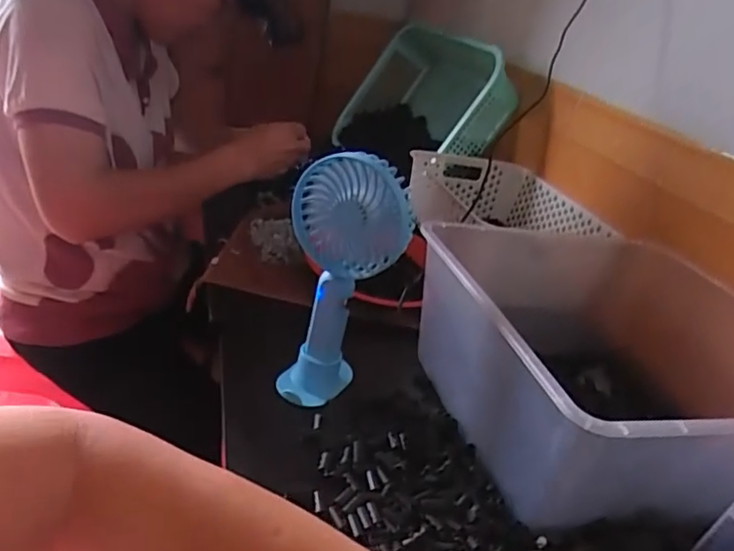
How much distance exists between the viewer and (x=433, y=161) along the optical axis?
38.79 inches

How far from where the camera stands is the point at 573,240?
0.69m

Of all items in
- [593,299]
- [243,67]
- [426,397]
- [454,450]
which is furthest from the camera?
[243,67]

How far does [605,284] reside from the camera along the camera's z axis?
0.73 meters

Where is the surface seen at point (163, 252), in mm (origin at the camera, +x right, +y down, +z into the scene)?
(-314, -35, 904)

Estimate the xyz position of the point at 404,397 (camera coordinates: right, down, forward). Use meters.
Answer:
(0.035, 0.115, 0.563)

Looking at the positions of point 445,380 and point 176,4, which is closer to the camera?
point 445,380

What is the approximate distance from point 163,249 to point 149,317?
10.7 centimetres

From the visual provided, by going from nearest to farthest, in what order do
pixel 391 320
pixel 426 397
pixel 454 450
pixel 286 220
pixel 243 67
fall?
1. pixel 454 450
2. pixel 426 397
3. pixel 391 320
4. pixel 286 220
5. pixel 243 67

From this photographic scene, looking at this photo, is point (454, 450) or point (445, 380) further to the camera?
point (445, 380)

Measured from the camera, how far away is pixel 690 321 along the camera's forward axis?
2.264ft

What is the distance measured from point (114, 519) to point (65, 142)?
528 mm

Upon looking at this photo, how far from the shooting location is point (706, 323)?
0.68 m

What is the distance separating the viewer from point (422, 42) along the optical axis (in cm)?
125.2

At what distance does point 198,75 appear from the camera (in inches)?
44.90

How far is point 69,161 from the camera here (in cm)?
67.8

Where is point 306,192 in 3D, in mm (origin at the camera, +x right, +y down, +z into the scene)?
(-51, -70, 498)

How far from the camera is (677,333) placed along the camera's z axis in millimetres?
701

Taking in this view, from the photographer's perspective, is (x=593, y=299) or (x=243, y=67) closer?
(x=593, y=299)

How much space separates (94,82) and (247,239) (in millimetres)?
303

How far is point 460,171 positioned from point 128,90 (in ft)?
1.77

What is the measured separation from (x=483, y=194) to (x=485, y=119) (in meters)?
0.12

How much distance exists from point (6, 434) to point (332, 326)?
29.6 centimetres
